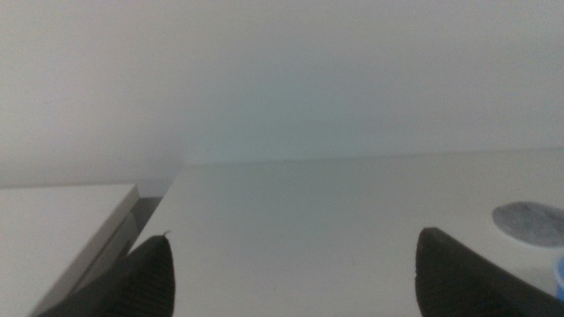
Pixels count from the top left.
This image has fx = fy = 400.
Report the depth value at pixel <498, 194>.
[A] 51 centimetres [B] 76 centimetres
[A]

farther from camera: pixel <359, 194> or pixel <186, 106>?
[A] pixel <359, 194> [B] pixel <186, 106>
[B]

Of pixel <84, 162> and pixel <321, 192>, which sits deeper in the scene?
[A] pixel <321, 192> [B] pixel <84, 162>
[B]

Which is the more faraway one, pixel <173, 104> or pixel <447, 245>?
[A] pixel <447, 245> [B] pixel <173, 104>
[B]

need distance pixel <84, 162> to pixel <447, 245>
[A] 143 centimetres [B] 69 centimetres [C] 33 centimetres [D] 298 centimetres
[B]

